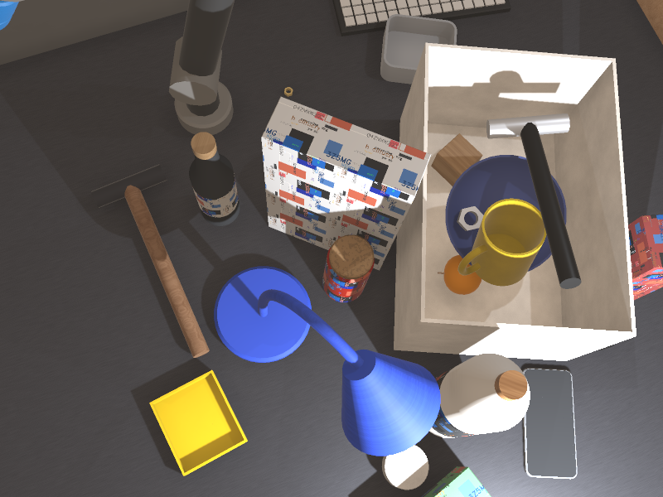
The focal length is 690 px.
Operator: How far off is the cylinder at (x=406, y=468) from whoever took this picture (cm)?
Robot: 95.2 cm
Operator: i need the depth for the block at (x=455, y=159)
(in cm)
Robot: 106.7 cm
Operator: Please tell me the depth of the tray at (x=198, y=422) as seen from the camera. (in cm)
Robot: 97.9 cm
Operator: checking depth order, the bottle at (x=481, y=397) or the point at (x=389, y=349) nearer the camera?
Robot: the bottle at (x=481, y=397)
